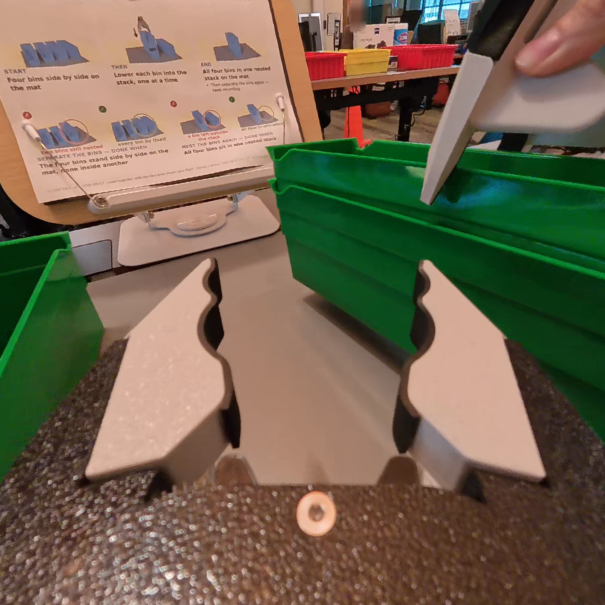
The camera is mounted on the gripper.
### How far is the spot at pixel (79,141) from the spot at pixel (442,393) in cm?
40.4cm

### For the spot at pixel (376,230) and the spot at pixel (79,141), which is farther from the camera?
The spot at pixel (79,141)

### Estimate the camera's range to the spot at pixel (543,95). (in cm)
12.5cm

